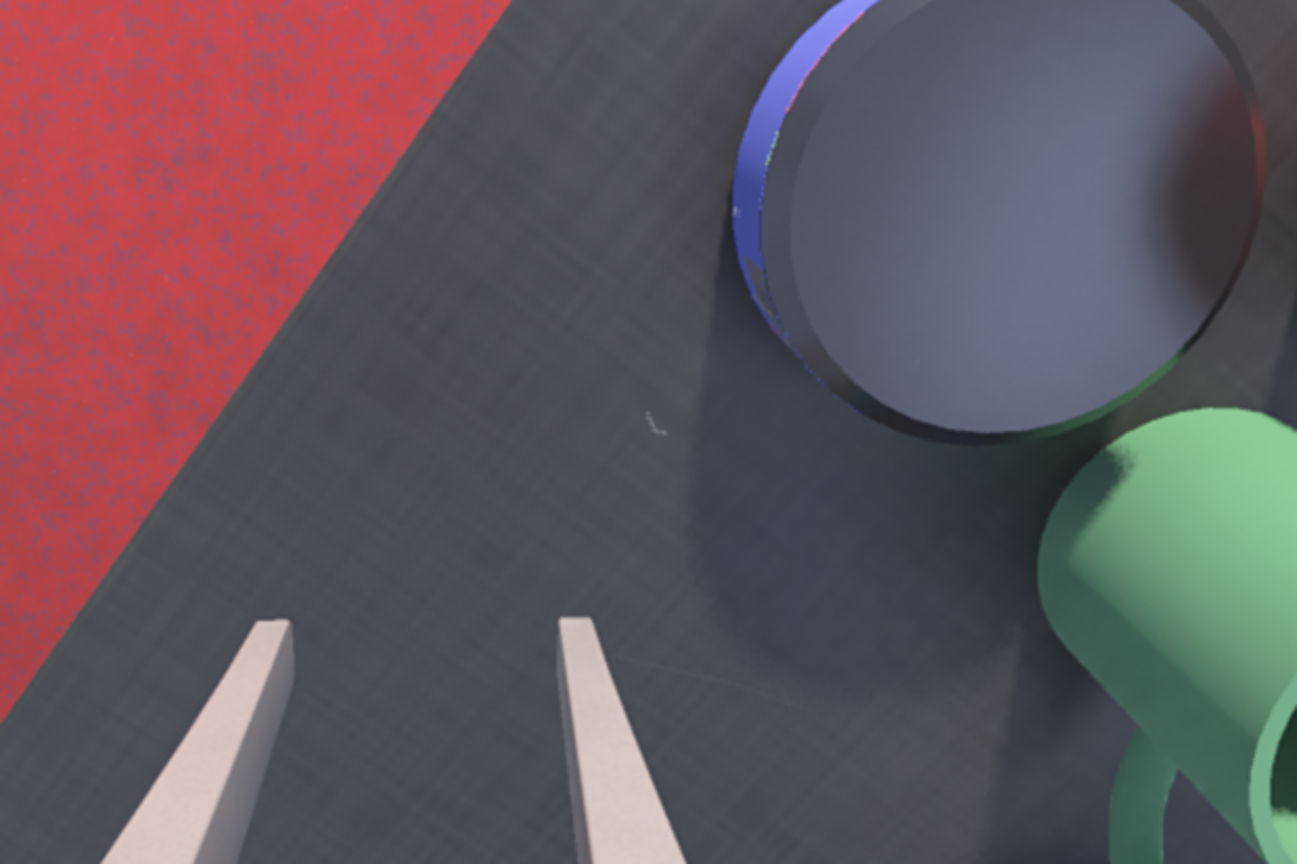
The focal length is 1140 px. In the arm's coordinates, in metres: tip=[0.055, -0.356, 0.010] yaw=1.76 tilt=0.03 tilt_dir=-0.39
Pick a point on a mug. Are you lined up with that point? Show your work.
Mug: pixel (1226, 641)
Going straight down, the gripper lands at: (451, 465)
Offset right in the image ≈ 0.130 m
Offset up in the image ≈ -0.009 m
Image right, in the arm's axes = (cos(yaw), sin(yaw)) = (cos(1.76), sin(1.76)) = (-0.188, 0.982)
Image up, in the arm's axes = (-sin(yaw), cos(yaw)) = (-0.982, -0.188)
Move = offset right * image right + offset up * image up = 0.130 * (-0.188, 0.982) + (-0.009) * (-0.982, -0.188) = (-0.016, 0.129) m
Target = tip + move = (0.055, -0.356) + (-0.016, 0.129) = (0.039, -0.227) m
Distance to move = sqrt((-0.016)^2 + 0.129^2) = 0.130 m
Lined up (within 0.02 m)? 0.130 >= 0.02, so no
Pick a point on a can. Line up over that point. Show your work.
Can: pixel (1000, 189)
Going straight down, the gripper lands at: (451, 465)
Offset right in the image ≈ 0.094 m
Offset up in the image ≈ 0.061 m
Image right, in the arm's axes = (cos(yaw), sin(yaw)) = (cos(1.76), sin(1.76)) = (-0.188, 0.982)
Image up, in the arm's axes = (-sin(yaw), cos(yaw)) = (-0.982, -0.188)
Move = offset right * image right + offset up * image up = 0.094 * (-0.188, 0.982) + 0.061 * (-0.982, -0.188) = (-0.078, 0.081) m
Target = tip + move = (0.055, -0.356) + (-0.078, 0.081) = (-0.023, -0.275) m
Distance to move = sqrt((-0.078)^2 + 0.081^2) = 0.112 m
Already lined up (within 0.02 m)? 0.112 >= 0.02, so no
